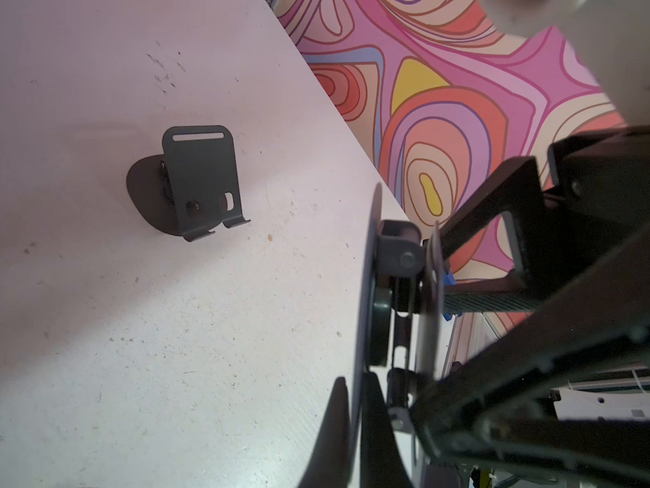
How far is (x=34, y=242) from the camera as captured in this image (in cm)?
20.1

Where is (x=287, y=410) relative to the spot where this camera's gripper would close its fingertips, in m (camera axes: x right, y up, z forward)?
(-0.041, -0.097, 0.166)

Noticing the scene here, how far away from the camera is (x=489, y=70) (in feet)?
1.408

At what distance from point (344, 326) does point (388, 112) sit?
41.9 centimetres

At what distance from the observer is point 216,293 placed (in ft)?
0.863

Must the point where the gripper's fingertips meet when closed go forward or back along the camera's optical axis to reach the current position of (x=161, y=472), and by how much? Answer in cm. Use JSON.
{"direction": "forward", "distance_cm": 9.9}

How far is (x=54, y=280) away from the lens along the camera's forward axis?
20.0cm

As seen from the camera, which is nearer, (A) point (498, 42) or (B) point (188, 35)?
(B) point (188, 35)

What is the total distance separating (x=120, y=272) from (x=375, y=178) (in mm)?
428

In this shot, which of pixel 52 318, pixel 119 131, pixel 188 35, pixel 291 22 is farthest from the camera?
pixel 291 22

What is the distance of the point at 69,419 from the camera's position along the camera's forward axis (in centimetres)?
18.0

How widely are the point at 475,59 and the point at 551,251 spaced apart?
45.3cm

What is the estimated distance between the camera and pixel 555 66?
38.4cm

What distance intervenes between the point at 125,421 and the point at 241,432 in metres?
0.083

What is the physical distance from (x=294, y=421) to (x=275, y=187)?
248 mm

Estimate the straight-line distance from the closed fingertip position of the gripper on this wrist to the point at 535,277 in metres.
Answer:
0.102

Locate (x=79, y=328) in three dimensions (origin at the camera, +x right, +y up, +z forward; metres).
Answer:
(-0.166, -0.054, 0.198)

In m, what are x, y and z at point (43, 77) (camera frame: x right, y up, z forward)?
(-0.235, 0.131, 0.244)

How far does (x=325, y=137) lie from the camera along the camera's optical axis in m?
0.474

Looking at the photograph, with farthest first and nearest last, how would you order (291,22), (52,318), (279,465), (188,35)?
(291,22) > (188,35) > (279,465) > (52,318)

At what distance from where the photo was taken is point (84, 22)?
0.934ft

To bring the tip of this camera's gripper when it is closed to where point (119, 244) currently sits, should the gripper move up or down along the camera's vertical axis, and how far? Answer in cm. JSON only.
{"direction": "up", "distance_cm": 4.9}

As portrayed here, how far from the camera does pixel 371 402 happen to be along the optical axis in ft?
0.260

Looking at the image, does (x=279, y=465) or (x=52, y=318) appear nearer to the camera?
(x=52, y=318)

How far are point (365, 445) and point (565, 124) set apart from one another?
1.806 ft

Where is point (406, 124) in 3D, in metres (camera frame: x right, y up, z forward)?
(0.167, 0.227, 0.537)

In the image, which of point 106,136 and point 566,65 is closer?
point 106,136
